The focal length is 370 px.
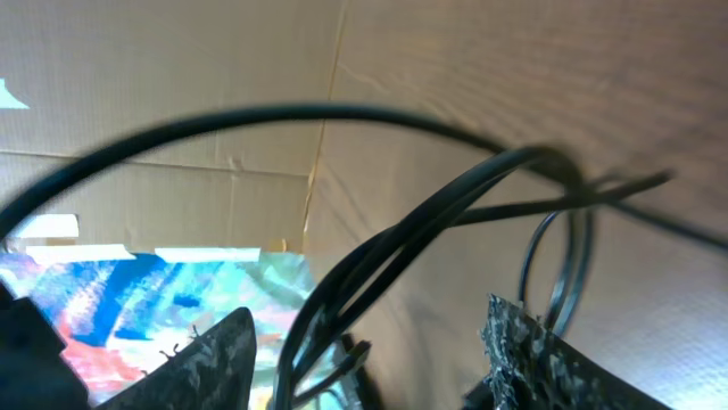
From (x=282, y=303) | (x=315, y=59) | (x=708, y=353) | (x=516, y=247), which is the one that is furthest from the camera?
(x=282, y=303)

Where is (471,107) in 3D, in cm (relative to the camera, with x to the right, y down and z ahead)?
(10.9, -9.4, 36.2)

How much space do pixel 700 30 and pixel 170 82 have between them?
74.8cm

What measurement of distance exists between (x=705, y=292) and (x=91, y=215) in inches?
36.09

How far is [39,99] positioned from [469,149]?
72.7cm

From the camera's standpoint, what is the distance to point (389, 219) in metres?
0.512

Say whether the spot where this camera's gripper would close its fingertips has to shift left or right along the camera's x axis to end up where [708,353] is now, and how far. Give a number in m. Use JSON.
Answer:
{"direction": "right", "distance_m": 0.175}

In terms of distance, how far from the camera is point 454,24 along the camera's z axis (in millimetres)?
396

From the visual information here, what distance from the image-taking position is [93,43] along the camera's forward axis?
62.8 cm

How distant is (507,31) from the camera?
323mm

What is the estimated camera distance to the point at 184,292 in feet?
2.952

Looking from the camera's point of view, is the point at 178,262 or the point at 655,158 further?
the point at 178,262

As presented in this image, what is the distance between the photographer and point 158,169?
29.65 inches

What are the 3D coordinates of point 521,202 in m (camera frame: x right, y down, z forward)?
(0.126, -0.001, 0.288)

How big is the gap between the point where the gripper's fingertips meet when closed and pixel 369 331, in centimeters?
48.3

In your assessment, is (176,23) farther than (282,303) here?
No

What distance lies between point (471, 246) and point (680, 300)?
0.170 meters

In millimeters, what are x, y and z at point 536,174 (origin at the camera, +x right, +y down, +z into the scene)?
(135, -22, 284)

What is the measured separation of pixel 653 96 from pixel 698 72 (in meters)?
0.022

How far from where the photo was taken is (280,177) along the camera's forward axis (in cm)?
85.1

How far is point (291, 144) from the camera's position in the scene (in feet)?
2.705

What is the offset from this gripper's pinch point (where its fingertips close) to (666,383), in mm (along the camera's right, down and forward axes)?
(167, 63, 105)

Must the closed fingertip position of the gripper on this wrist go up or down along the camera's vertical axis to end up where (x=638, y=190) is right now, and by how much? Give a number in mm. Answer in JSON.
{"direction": "up", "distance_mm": 42}

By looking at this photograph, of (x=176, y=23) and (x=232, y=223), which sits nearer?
(x=176, y=23)

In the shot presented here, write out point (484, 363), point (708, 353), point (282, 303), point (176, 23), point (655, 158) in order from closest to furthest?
point (708, 353)
point (655, 158)
point (484, 363)
point (176, 23)
point (282, 303)

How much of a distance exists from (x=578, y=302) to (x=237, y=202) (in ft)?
2.416

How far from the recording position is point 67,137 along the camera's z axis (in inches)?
26.45
